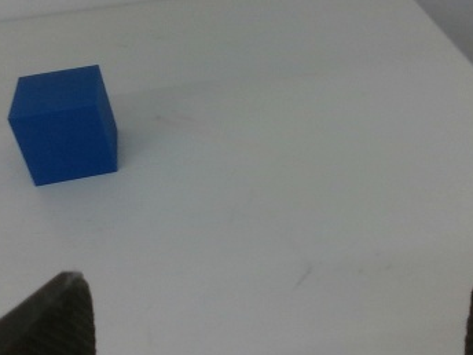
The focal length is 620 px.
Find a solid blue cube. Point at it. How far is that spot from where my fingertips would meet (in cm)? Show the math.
Where the fingertips would meet: pixel (278, 319), depth ≈ 11.9 cm
Solid blue cube: pixel (61, 119), depth ≈ 36.1 cm
Ahead = object depth − fingertip depth = 36.1 − 11.9 = 24.2 cm
Right of the fingertips ≈ -11.1 cm
Down from the fingertips ≈ -5.1 cm
Distance = √(ahead² + right² + down²) = √(24.2² + (-11.1)² + (-5.1)²) = 27.1 cm
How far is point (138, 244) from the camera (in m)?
0.337
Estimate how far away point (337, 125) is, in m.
0.410
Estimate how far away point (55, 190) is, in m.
0.383
